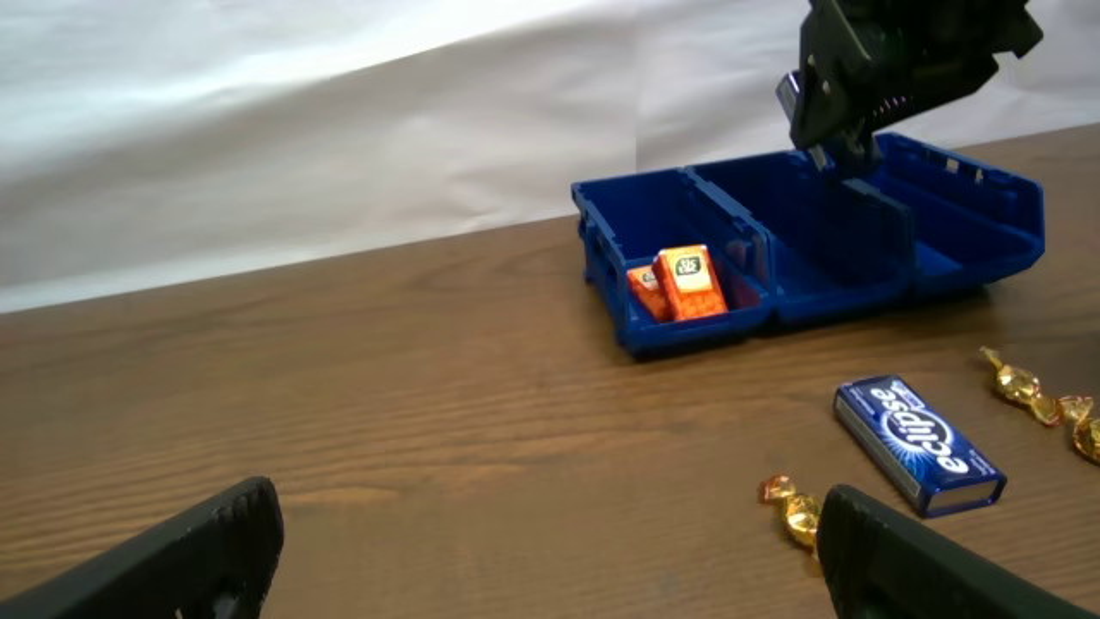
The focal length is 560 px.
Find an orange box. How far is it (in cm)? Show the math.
Location: (681, 265)
Opposite edges: (676, 248), (700, 317)
Apparent span = √((700 − 676)² + (317 − 248)²) = 73 px
Real span ≈ 5.3 cm
Depth = focal length × real span ÷ apparent span = 560 × 5.3 ÷ 73 = 40.7 cm
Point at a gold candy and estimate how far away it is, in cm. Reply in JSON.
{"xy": [800, 508], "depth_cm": 26.8}
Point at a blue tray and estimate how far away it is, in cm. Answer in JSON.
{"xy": [831, 250], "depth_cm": 44.3}
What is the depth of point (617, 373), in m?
0.387
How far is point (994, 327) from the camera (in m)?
0.380
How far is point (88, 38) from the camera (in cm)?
48.0
